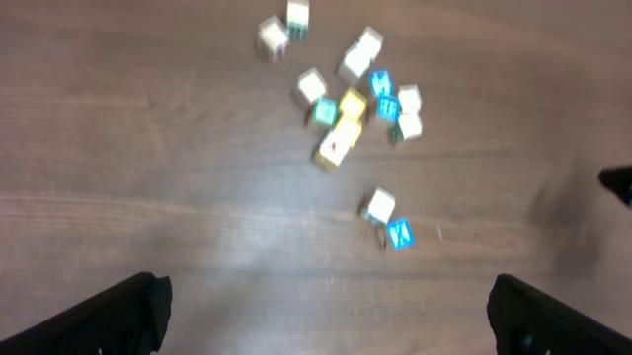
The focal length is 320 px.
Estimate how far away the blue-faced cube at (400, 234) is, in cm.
40.0
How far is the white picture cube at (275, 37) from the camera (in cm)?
43.0
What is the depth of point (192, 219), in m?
0.366
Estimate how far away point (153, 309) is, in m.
0.089
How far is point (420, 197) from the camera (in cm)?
45.3
